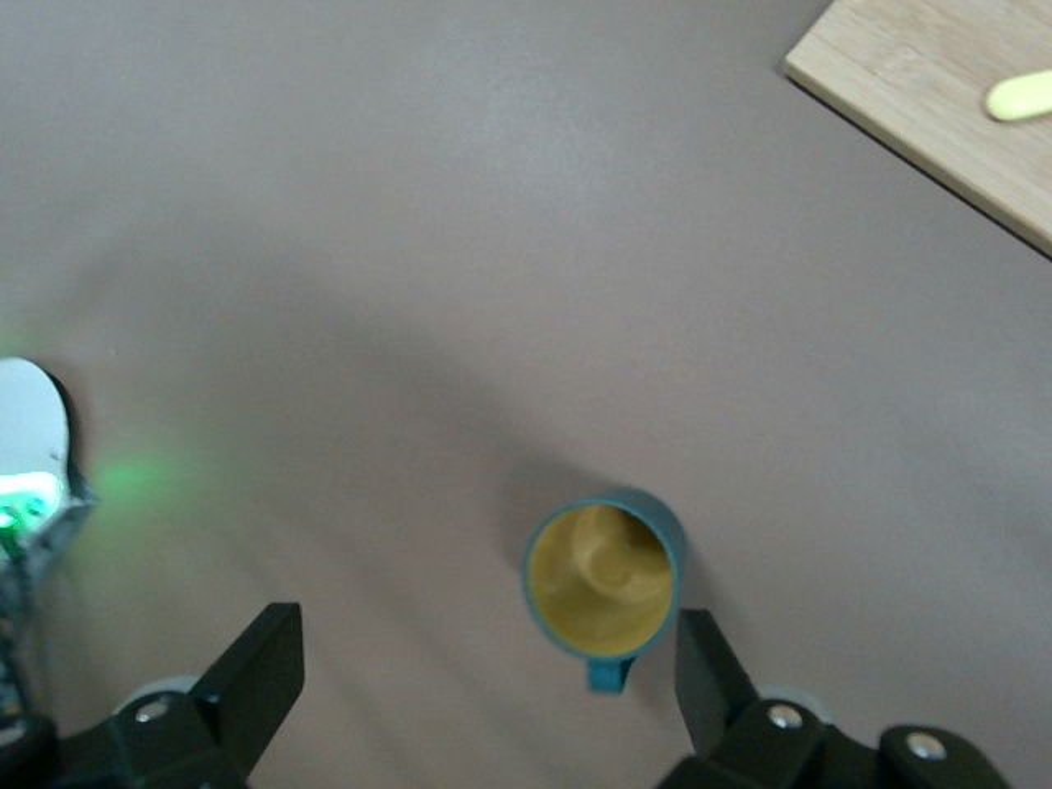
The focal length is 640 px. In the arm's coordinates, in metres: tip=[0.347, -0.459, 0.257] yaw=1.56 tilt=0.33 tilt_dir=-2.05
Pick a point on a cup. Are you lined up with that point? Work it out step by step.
Cup: at (604, 559)
Going straight down, the gripper lands at: (632, 520)
Offset right in the picture ~ -0.018 m
Offset up in the picture ~ -0.024 m
Picture right, in the arm's axes = (cos(yaw), sin(yaw)) = (cos(1.56), sin(1.56)) = (0.011, 1.000)
Picture up, in the arm's axes = (-sin(yaw), cos(yaw)) = (-1.000, 0.011)
Move = offset right * picture right + offset up * picture up = -0.018 * (0.011, 1.000) + (-0.024) * (-1.000, 0.011) = (0.024, -0.018) m
Target = tip + move = (0.347, -0.459) + (0.024, -0.018) = (0.371, -0.477) m
Distance to move = sqrt(0.024**2 + (-0.018)**2) = 0.030 m
Lined up (within 0.02 m)? 0.030 >= 0.02, so no
